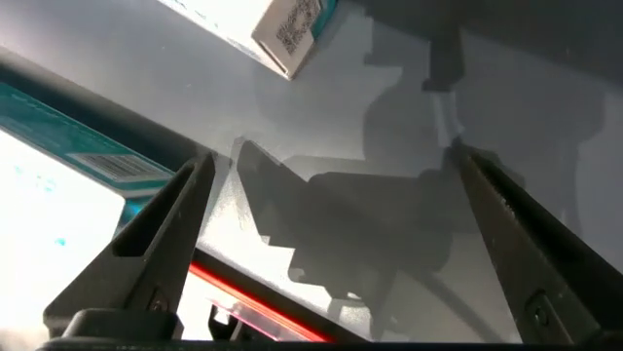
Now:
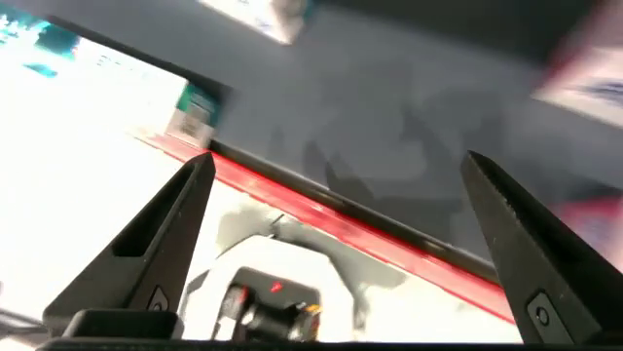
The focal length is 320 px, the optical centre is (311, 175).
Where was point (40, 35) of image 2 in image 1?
out of view
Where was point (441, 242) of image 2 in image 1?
out of view
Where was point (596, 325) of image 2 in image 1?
on the gripper
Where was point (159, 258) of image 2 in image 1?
on the gripper
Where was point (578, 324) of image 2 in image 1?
on the gripper
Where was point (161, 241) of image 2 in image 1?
on the gripper
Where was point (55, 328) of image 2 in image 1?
on the gripper
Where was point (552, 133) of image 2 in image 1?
out of view
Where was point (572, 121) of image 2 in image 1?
out of view
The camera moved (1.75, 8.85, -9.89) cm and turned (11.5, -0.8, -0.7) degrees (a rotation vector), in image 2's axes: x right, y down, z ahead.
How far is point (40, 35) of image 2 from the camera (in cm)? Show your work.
Same point in image 1: out of view, so can't triangulate
Depth by eye ~ 24.8 cm
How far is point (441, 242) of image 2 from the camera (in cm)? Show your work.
Same point in image 1: out of view, so can't triangulate
Depth by eye ~ 21.4 cm
